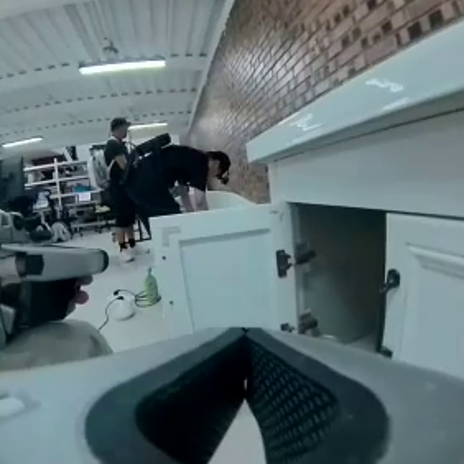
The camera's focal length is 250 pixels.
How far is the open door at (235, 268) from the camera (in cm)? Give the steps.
True span ≈ 29.1 cm
Opposite edges: (154, 274), (292, 265)
Span in the image = √((292 − 154)² + (274 − 265)²) = 138 px
Distance = focal length × true span ÷ span in the image = 250 × 29.1 ÷ 138 = 52.7 cm
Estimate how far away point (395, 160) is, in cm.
24.7
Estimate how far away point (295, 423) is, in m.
0.064
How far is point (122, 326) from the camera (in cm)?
123.1
